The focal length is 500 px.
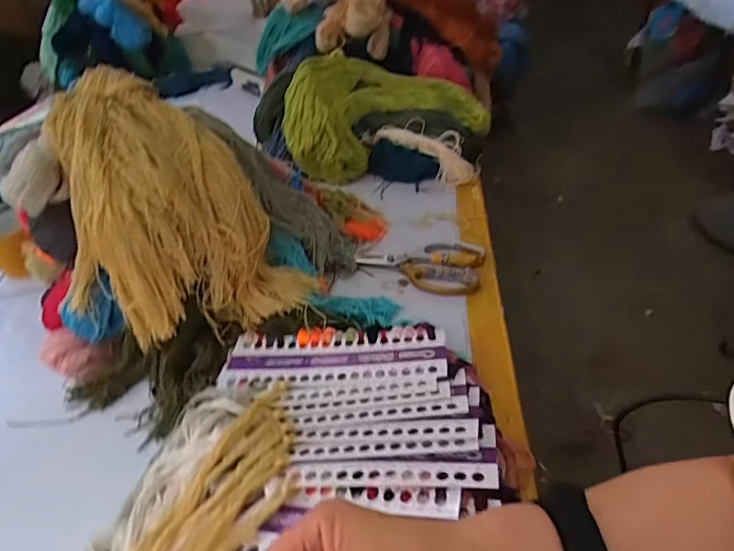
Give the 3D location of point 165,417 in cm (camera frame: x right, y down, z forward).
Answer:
(-21.7, 15.3, 53.3)

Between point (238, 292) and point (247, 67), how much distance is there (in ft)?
3.31

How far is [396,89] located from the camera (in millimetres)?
1053

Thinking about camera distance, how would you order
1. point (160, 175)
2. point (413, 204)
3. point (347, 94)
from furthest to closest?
point (347, 94) > point (413, 204) > point (160, 175)

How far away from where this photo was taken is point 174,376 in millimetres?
572

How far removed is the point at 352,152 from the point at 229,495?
2.270 ft

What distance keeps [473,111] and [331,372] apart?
794 mm

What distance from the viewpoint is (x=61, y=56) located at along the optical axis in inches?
57.18

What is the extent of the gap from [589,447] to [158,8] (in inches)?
70.33

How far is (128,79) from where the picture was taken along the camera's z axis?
58.1cm

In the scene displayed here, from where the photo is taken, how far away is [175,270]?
0.54m

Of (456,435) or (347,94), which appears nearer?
(456,435)

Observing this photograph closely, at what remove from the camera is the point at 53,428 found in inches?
21.66

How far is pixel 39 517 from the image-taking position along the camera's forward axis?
47.0cm

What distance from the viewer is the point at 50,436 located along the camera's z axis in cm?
54.2

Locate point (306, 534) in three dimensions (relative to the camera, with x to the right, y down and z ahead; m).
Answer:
(-0.031, 0.135, 0.258)

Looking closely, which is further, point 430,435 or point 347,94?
point 347,94

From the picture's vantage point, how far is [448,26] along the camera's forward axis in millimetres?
1253

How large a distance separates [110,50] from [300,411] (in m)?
1.37

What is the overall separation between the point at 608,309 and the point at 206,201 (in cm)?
169.5

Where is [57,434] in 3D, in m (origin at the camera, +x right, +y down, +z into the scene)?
(-0.339, 0.174, 0.541)

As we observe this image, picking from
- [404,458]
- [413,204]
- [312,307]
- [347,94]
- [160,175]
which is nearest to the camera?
[404,458]

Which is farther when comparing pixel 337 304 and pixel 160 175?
pixel 337 304
